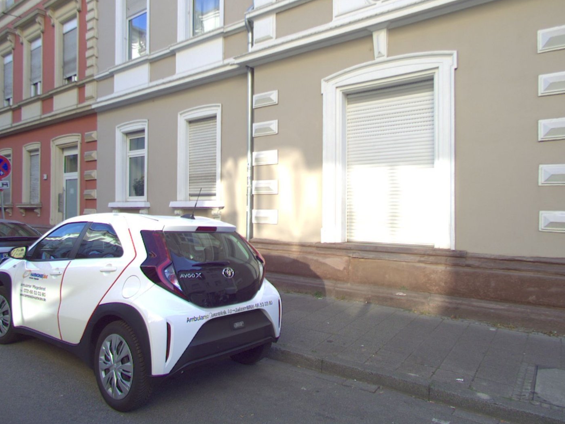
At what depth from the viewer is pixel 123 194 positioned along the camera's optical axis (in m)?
10.2

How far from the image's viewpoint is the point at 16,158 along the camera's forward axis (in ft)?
44.3

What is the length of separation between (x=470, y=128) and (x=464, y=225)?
127 cm

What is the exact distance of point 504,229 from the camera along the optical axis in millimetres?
5472

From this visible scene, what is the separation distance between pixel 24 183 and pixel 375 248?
12.6 metres

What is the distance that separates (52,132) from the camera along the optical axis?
39.5ft

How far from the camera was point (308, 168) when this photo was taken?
6.98m

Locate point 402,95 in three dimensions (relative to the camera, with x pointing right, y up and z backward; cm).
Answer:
(182, 175, -643)

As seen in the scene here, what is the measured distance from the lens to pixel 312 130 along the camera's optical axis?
22.7ft

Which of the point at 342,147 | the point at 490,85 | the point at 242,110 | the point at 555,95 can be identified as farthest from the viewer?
the point at 242,110

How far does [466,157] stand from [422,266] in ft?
5.05

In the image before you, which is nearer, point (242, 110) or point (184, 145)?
point (242, 110)

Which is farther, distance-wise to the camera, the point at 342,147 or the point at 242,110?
the point at 242,110

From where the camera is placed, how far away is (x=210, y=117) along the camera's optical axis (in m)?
8.66

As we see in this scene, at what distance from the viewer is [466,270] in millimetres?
5613

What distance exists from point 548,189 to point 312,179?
3.17 meters

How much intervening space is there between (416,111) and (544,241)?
7.79 ft

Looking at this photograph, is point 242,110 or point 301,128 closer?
point 301,128

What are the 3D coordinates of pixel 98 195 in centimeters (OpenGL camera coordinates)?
(-508, 44, -1067)

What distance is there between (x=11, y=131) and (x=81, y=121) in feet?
14.1

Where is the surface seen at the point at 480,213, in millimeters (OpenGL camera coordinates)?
(2566, -18, -5617)

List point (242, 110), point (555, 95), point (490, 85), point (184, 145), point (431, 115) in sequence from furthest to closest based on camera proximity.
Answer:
point (184, 145)
point (242, 110)
point (431, 115)
point (490, 85)
point (555, 95)

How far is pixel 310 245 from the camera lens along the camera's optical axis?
6850 mm
